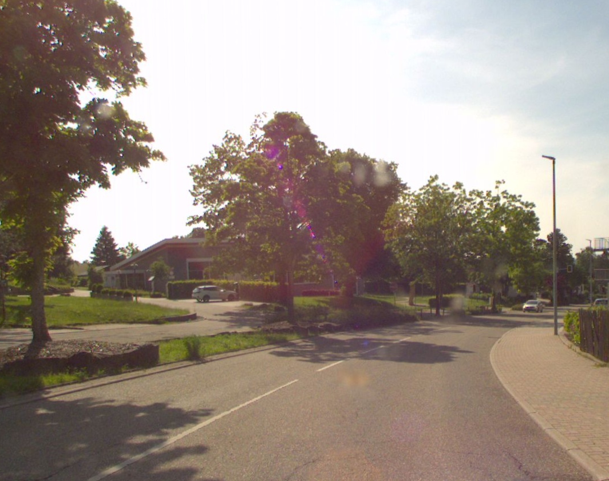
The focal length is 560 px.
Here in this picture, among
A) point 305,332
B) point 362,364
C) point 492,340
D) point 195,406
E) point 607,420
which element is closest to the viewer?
point 607,420

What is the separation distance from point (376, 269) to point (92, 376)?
49023mm

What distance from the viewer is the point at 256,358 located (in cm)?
1601

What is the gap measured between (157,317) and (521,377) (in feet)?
85.7

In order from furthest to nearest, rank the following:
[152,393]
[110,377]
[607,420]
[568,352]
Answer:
[568,352]
[110,377]
[152,393]
[607,420]

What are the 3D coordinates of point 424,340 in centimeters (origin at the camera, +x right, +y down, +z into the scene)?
(499, 409, 2227)

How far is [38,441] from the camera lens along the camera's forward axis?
6465 mm

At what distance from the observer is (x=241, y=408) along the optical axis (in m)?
8.21

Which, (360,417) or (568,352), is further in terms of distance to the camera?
(568,352)

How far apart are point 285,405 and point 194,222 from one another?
37.6m

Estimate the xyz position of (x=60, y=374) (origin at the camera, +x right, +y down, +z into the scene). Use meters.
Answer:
(-4.96, 2.74, 11.52)

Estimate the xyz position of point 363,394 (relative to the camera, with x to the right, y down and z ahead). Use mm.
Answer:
(1021, 2625, 9256)

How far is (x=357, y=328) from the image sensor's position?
97.2 feet

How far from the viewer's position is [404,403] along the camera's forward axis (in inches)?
327

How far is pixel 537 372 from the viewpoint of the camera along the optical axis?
1135 centimetres

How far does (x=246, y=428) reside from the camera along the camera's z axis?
6921 mm

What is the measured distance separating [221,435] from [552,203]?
66.5ft

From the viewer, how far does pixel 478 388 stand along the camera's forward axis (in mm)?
9849

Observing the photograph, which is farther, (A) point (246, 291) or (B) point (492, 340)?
(A) point (246, 291)

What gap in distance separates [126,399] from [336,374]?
4600mm

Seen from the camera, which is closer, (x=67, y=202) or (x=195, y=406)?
(x=195, y=406)

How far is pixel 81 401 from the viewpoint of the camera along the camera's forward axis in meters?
9.22

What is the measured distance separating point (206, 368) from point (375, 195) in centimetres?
4882
